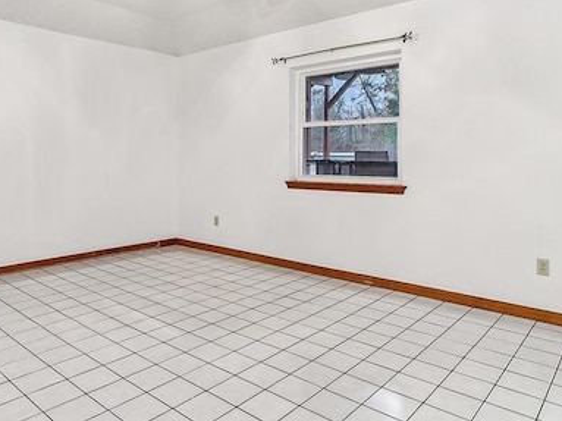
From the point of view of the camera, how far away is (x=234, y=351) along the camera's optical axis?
8.28ft

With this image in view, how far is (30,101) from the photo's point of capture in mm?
3892

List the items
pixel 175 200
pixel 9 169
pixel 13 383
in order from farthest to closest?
pixel 175 200
pixel 9 169
pixel 13 383

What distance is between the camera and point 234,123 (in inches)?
185

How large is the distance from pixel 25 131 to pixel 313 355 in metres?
3.26

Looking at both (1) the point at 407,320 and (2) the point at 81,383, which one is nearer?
(2) the point at 81,383

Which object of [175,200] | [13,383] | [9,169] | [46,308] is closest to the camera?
[13,383]

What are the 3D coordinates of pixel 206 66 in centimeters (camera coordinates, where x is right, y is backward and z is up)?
(-85, -487, 163)

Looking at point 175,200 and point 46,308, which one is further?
point 175,200

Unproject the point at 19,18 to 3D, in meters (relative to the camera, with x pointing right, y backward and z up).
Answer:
(-2.32, -3.63, 1.70)

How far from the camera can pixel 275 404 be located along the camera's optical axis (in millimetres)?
2031

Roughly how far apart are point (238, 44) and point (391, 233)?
250cm

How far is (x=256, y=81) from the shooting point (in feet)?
14.7

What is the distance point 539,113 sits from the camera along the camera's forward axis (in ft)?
9.84

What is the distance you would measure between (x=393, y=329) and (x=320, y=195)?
1509 mm

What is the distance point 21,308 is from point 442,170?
10.5 feet

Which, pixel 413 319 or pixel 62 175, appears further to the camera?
pixel 62 175

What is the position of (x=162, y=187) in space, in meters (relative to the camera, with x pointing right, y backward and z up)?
(-1.41, -5.16, 0.28)

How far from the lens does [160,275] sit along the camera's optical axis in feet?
13.2

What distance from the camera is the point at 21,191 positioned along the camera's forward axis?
12.9ft

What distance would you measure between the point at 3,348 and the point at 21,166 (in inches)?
81.2

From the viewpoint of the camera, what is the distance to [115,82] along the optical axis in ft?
15.0

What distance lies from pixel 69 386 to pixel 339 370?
1302 millimetres
